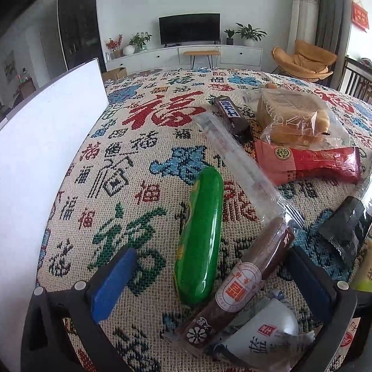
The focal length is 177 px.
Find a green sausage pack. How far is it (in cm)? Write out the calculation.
Pixel: (199, 237)
Edge pixels: (181, 234), (220, 239)
Size in pixels = √((220 - 181)² + (239 - 234)²) = 39 px
Actual size ≈ 2.3 cm
Depth = focal length × actual size / size in pixels = 177 × 2.3 / 39 = 10.4 cm
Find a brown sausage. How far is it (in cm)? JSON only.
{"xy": [251, 275], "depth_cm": 8.4}
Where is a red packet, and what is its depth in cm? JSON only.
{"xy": [308, 163], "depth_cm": 12.9}
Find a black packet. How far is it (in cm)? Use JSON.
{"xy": [351, 226], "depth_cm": 10.4}
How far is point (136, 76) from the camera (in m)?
0.372
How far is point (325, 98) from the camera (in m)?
0.303
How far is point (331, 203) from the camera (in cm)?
13.2
